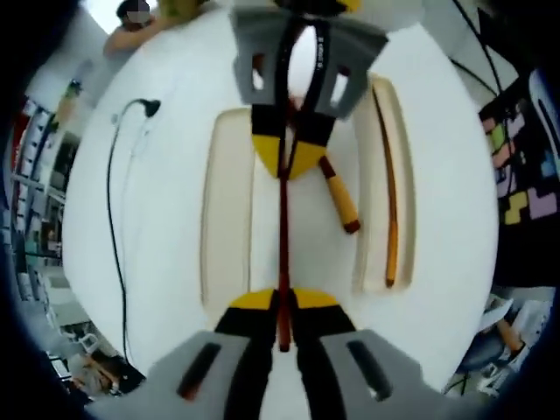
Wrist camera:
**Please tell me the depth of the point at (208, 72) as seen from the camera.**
The range from the camera to the point at (208, 72) is 22.9 centimeters.

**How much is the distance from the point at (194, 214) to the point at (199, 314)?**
Straight-line distance, the point at (194, 214) to the point at (199, 314): 11.7 centimeters.

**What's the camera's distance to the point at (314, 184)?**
The camera sees the point at (314, 184) at a depth of 17.6 centimeters.

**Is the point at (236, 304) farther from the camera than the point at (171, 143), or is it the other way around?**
Looking at the point at (236, 304) and the point at (171, 143), the one further back is the point at (171, 143).

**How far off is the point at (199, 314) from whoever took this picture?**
The image puts the point at (199, 314) at a depth of 17.0 centimeters.

